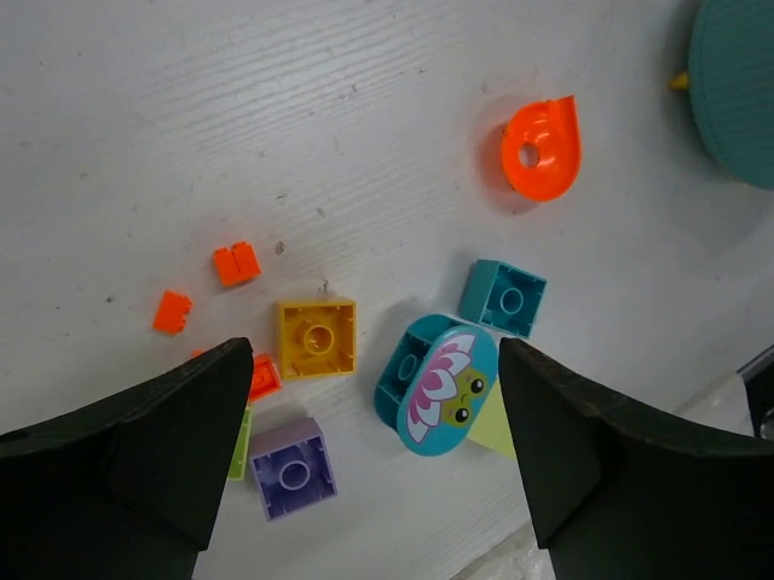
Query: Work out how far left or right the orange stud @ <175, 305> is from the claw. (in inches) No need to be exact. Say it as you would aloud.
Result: Three inches left.
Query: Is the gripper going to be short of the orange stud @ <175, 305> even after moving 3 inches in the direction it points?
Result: No.
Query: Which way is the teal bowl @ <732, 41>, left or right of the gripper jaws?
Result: Right.
